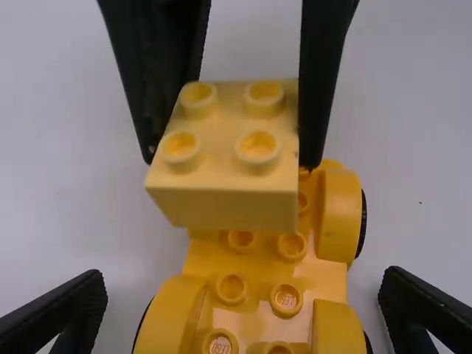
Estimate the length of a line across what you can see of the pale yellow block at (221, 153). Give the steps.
Physical size ≈ 3.8 cm
Endpoints: (220, 229), (223, 81)
Size in the image = √((223 − 220)² + (229 − 81)²) = 148 px
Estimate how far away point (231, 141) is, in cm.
6.4
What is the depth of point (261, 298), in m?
0.078
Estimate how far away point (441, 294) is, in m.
0.072
